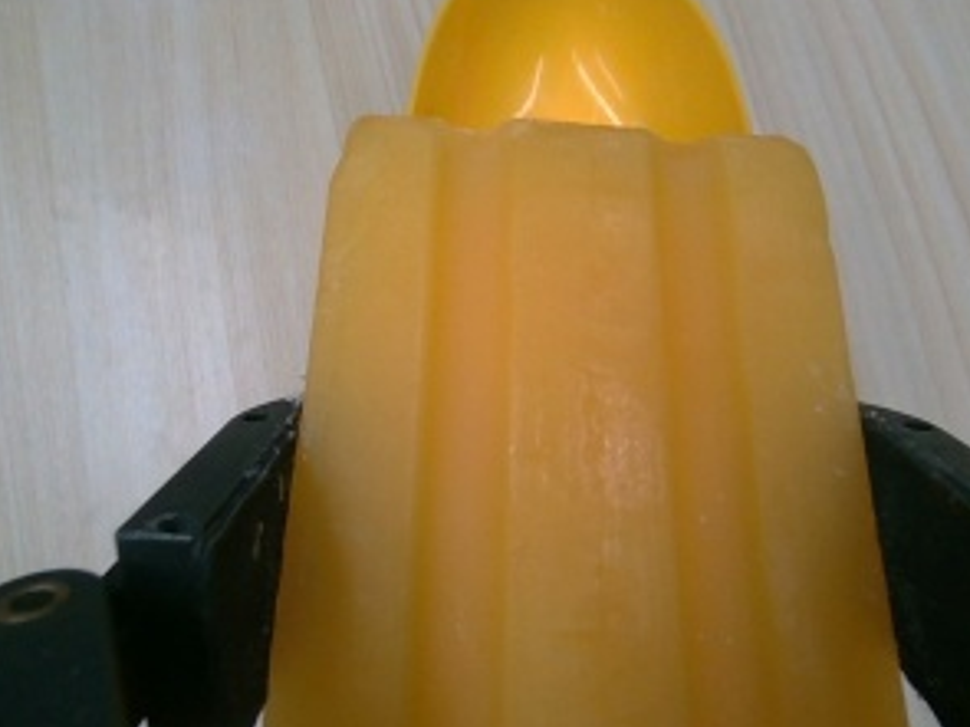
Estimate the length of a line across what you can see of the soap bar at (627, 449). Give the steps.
True span ~ 6.4 cm
Opposite edges: (300, 449), (859, 449)
Apparent span = 859 - 300 = 559 px
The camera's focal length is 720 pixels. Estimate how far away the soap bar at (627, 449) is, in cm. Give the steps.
Distance = focal length * true span / apparent span = 720 * 6.4 / 559 = 8.2 cm
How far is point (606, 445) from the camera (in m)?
0.080
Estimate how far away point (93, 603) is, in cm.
6.1
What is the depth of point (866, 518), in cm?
8.1
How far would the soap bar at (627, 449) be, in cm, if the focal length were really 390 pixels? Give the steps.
Distance = focal length * true span / apparent span = 390 * 6.4 / 559 = 4.5 cm
